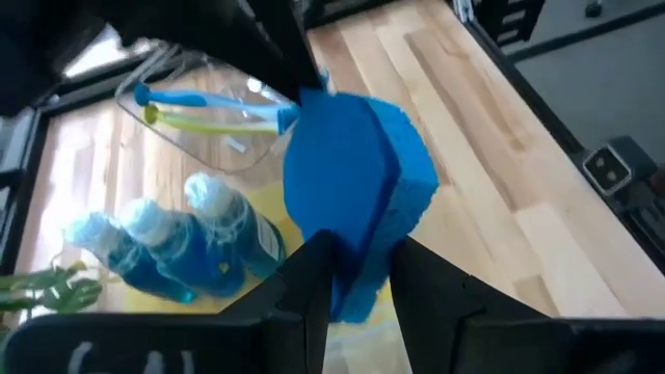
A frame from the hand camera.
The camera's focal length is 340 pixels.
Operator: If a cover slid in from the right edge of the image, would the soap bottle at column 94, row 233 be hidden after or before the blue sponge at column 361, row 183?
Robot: after
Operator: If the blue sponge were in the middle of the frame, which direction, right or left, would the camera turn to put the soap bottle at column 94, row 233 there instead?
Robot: left
